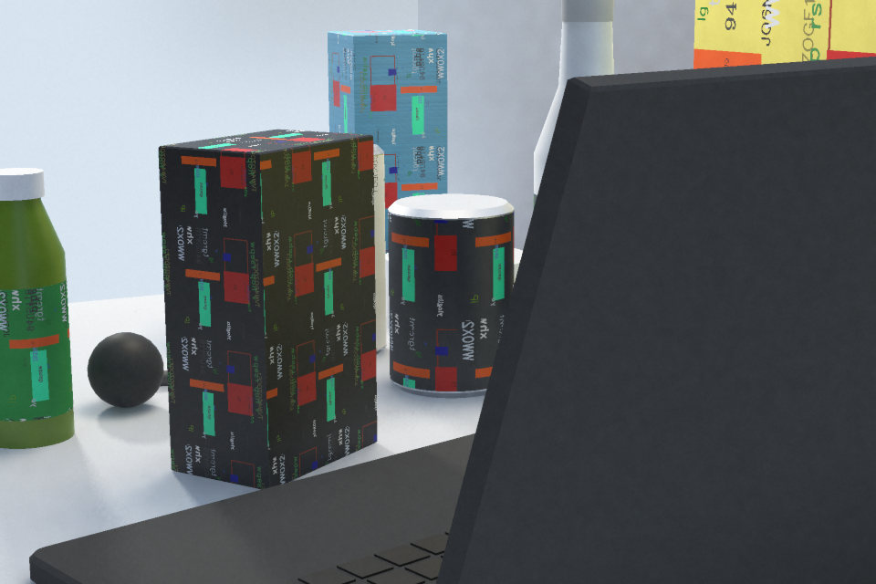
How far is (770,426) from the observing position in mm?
502

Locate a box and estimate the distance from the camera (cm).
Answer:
[269, 303], 73.3 cm

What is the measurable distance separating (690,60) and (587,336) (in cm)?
511.5

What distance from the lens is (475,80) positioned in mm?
6352

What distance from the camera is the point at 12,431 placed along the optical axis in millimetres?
815

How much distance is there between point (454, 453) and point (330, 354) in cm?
7.9

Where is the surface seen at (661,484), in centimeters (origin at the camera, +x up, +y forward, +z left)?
(-5.8, 47.4, -6.7)

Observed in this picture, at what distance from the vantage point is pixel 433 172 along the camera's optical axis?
1151 mm

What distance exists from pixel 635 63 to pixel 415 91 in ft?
15.033

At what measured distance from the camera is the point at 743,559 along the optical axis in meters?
0.534

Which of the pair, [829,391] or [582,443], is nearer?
[582,443]

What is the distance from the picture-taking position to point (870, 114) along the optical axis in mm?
451

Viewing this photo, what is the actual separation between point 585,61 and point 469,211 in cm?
10.7

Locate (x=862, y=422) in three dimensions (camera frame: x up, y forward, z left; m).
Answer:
(-0.045, 0.543, -0.147)

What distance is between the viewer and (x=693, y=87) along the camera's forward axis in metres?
0.391

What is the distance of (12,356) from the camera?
807mm

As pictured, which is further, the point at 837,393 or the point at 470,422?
the point at 470,422

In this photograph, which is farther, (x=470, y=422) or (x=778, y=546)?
(x=470, y=422)
